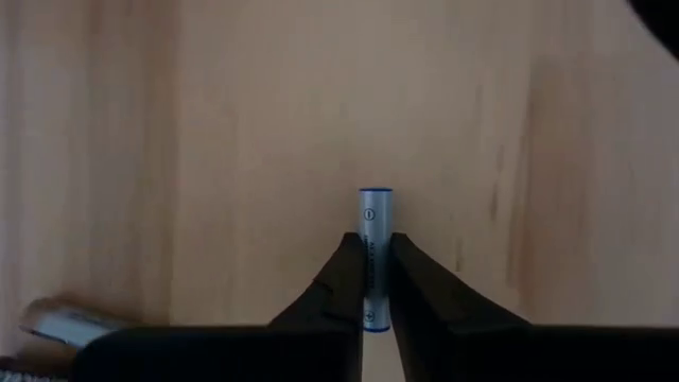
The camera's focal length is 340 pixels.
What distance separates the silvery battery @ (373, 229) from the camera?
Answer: 0.087 metres
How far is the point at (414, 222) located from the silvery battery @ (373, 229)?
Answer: 0.011 metres
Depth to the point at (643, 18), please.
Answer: 0.085 metres
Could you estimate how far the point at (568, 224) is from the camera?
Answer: 0.090 metres
